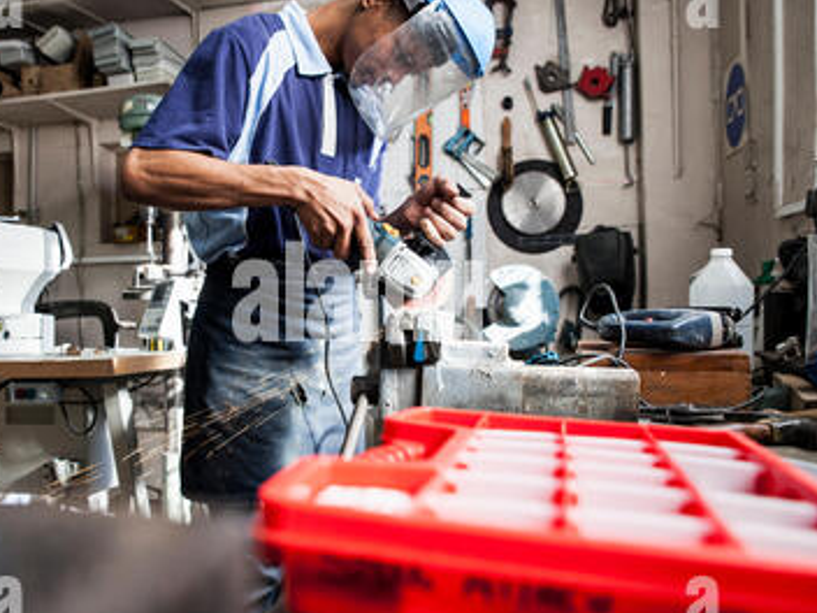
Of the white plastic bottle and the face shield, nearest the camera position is the face shield.
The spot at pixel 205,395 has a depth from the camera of 1.29 meters.
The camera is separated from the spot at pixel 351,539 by 0.47 meters.
